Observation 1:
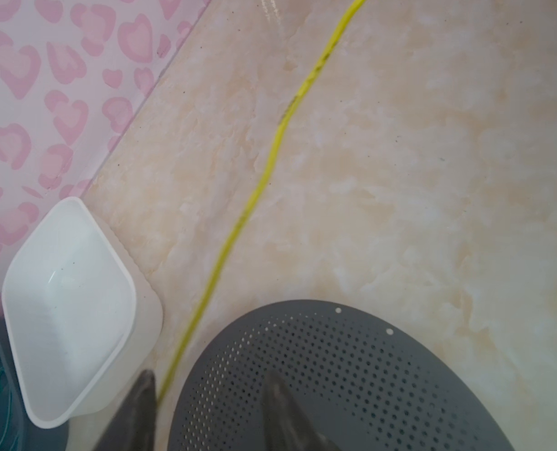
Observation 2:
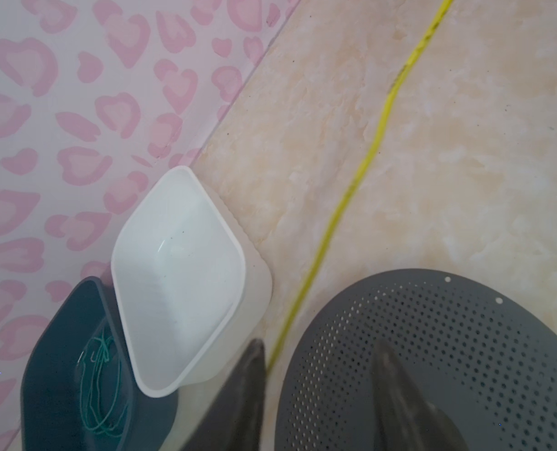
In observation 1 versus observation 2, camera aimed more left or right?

right

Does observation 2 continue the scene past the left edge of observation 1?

yes

